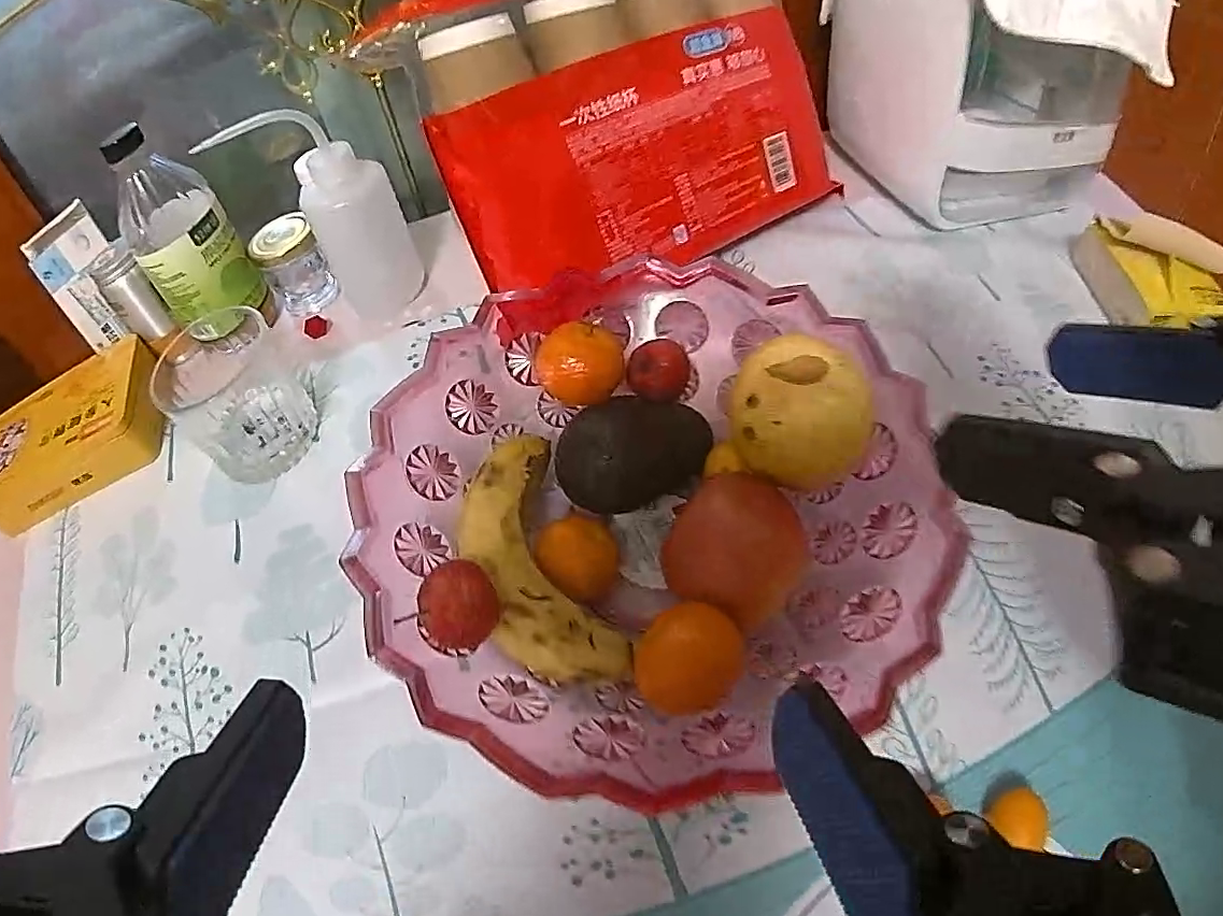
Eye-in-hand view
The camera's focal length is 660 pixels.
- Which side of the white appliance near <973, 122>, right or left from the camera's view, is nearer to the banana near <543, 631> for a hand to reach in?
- left
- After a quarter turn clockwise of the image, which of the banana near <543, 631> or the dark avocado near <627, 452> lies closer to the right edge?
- the dark avocado
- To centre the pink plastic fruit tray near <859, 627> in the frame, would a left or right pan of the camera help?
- right
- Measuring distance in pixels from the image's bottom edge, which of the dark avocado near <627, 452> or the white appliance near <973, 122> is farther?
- the white appliance
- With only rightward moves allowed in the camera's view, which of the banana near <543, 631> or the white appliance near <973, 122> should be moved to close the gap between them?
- the banana
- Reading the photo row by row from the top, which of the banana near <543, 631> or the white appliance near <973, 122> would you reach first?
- the white appliance
